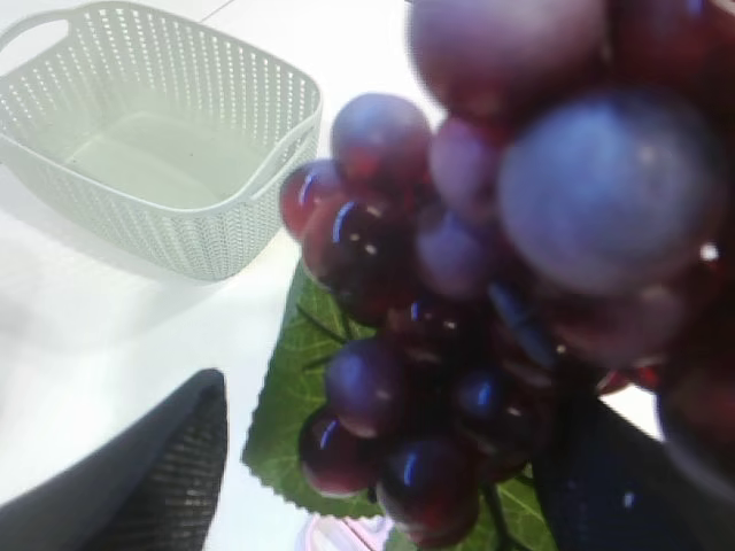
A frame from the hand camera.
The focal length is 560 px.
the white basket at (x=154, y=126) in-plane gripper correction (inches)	7.1 to the left, 0.2 up
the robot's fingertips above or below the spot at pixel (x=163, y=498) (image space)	above
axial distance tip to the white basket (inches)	14.7
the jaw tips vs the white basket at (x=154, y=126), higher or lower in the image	lower
